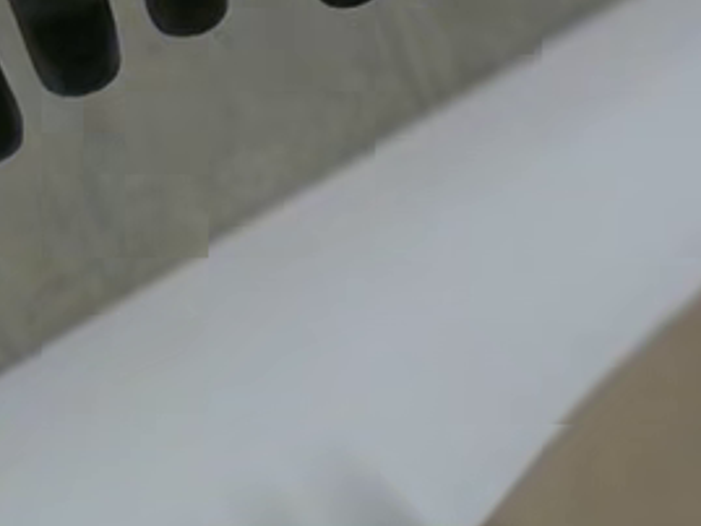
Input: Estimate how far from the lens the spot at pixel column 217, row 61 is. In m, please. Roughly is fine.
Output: 0.66 m
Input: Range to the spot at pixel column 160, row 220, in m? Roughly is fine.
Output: 0.66 m
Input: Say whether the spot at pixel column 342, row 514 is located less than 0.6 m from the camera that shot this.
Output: yes
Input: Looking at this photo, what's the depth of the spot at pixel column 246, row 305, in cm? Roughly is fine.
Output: 53 cm
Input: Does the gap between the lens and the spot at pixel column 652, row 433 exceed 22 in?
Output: no
